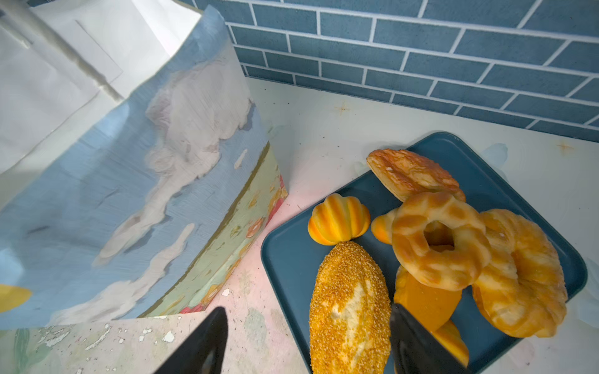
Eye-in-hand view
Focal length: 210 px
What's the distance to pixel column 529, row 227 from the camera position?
It's 272 millimetres away.

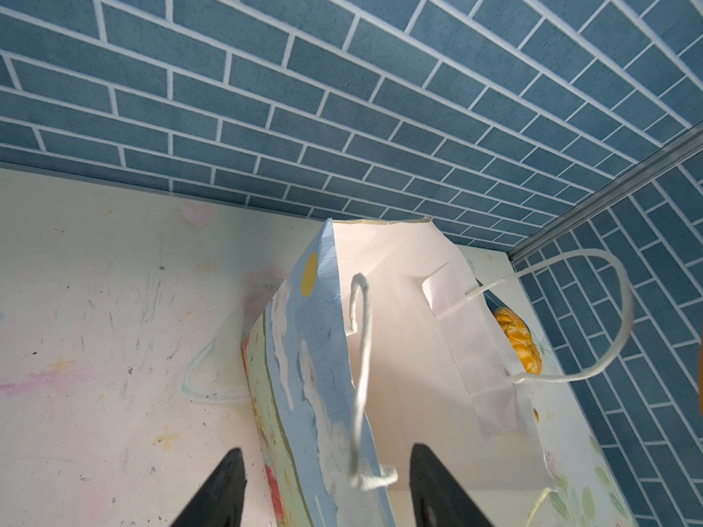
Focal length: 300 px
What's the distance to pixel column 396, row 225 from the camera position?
It's 243 millimetres away.

